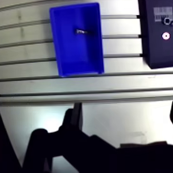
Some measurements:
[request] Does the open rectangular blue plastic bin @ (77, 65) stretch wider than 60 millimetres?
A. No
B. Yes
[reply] B
